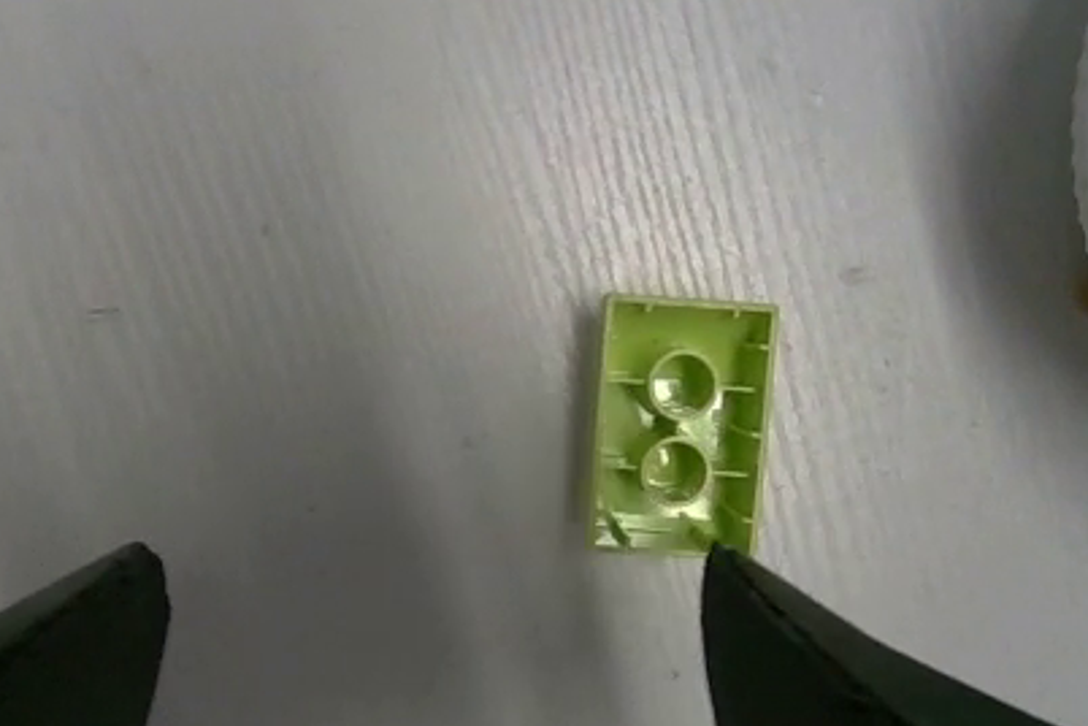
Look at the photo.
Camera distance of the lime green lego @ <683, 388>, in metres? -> 0.196
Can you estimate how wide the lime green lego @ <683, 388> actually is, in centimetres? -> 3.1
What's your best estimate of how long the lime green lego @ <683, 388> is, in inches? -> 1.9
